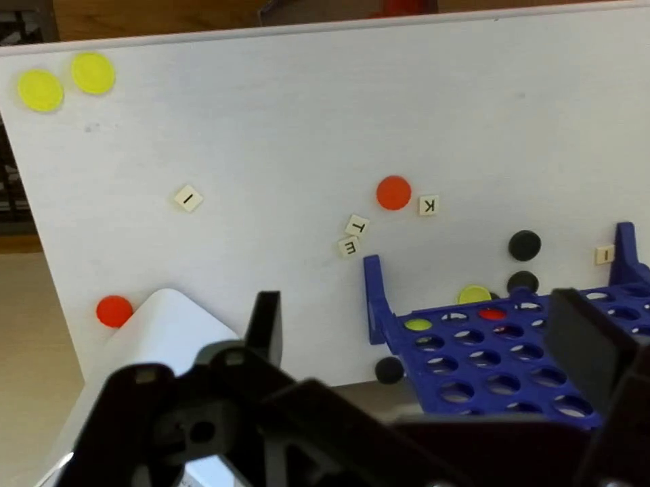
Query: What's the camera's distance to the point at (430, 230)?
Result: about 485mm
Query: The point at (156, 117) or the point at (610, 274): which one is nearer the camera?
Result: the point at (156, 117)
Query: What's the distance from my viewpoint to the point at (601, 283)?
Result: about 530mm
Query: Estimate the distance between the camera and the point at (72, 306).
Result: about 473mm
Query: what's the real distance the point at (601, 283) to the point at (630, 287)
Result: about 63mm
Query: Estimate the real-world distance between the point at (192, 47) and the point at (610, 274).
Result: about 466mm
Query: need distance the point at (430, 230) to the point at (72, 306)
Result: about 352mm
